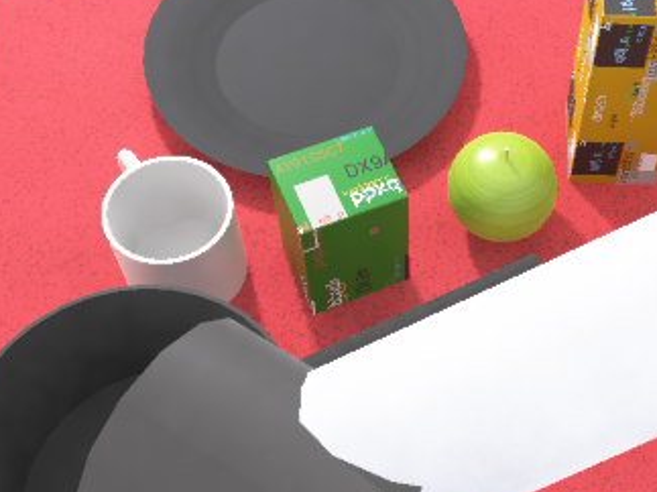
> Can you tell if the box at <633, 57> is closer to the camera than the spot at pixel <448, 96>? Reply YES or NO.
YES
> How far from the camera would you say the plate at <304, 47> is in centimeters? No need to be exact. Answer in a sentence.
Its depth is about 99 cm.
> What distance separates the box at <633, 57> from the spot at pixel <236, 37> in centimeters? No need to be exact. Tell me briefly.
36 cm or so.
